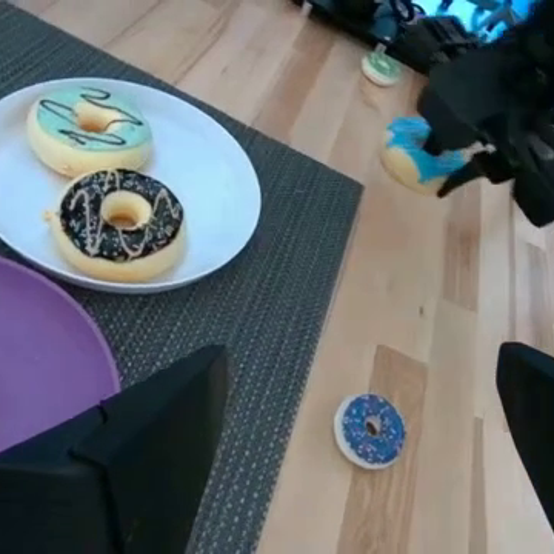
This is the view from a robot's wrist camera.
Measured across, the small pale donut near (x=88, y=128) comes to 8 cm.
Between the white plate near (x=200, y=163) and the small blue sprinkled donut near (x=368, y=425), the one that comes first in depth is the small blue sprinkled donut.
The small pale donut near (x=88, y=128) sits 35 cm from the camera.
